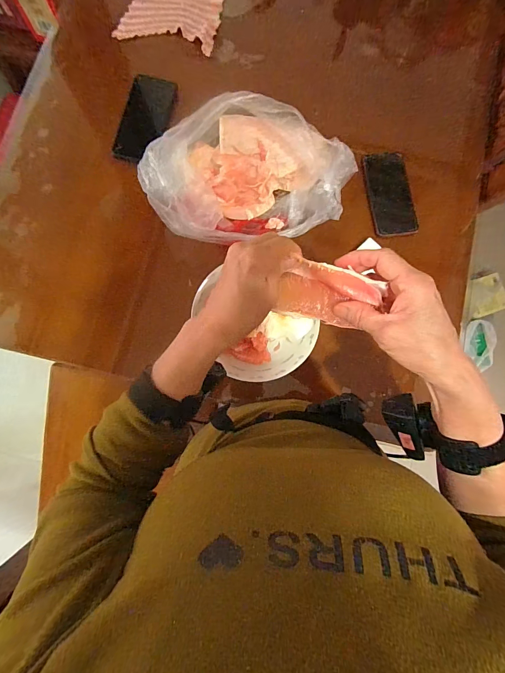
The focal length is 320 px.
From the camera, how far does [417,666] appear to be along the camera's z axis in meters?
0.143

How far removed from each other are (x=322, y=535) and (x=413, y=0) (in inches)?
42.84

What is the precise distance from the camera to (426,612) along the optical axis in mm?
162

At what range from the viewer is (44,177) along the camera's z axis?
0.556m

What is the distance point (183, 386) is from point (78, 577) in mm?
144

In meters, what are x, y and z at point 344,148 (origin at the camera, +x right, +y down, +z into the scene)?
(0.111, -0.226, 0.389)

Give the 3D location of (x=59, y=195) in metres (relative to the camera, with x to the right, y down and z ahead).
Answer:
(-0.336, -0.246, 0.560)

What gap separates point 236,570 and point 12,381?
1559 mm

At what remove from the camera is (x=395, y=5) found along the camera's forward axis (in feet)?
2.464

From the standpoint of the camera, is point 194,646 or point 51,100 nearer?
point 194,646

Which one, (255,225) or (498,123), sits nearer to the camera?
(255,225)

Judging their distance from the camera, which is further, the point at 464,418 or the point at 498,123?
the point at 498,123

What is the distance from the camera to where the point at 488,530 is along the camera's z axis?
271mm

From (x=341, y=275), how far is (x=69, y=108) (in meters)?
0.601

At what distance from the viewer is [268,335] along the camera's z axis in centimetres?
48.4

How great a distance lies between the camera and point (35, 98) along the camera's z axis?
0.565m

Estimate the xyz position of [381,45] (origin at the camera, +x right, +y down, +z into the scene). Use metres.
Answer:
(0.323, -0.728, 0.805)

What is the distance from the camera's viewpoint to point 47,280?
0.539 metres

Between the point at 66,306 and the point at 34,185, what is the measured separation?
0.210 metres

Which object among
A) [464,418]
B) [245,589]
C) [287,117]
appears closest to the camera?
[245,589]

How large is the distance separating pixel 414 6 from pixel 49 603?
1176 millimetres

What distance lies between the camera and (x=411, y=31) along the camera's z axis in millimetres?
770

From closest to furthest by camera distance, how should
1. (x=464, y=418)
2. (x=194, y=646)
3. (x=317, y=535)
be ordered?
(x=194, y=646)
(x=317, y=535)
(x=464, y=418)
